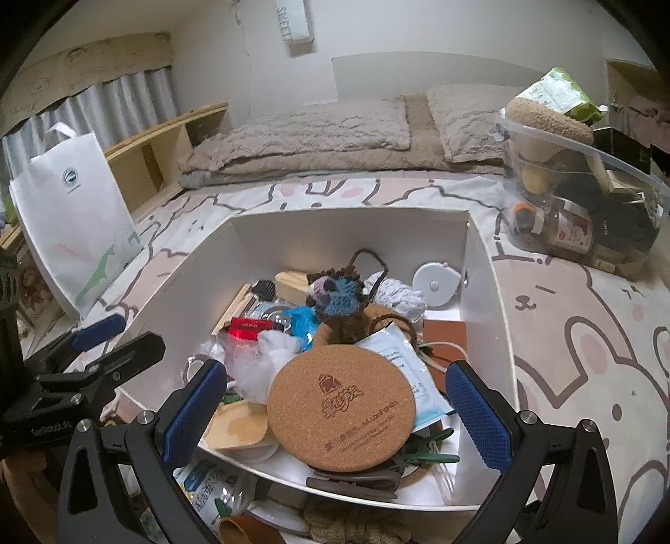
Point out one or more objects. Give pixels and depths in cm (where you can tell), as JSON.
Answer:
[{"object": "white shopping bag", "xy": [76, 218]}, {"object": "rope coil", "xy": [356, 527]}, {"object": "round cork coaster", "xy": [341, 402], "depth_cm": 15.1}]

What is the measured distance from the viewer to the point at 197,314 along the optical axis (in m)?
0.279

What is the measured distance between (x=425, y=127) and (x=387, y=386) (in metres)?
0.856

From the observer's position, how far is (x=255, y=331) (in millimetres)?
236

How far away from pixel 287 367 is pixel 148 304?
165 millimetres

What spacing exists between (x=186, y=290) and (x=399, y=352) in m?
0.237

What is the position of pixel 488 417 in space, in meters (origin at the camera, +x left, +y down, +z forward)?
(-0.050, 0.044, 0.068)

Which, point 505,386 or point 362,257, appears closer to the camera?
point 505,386

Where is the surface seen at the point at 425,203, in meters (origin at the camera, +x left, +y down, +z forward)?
(-0.176, -0.170, 0.481)

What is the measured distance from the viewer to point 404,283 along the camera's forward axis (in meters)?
0.315

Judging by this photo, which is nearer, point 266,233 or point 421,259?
point 421,259

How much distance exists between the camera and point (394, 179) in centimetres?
55.5

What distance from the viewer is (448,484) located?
14.9 cm

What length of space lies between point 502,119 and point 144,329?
55.7 centimetres

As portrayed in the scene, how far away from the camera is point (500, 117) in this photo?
0.309 metres

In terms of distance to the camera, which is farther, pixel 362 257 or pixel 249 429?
pixel 362 257

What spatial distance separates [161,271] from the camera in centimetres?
45.6

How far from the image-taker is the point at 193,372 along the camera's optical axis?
9.45 inches
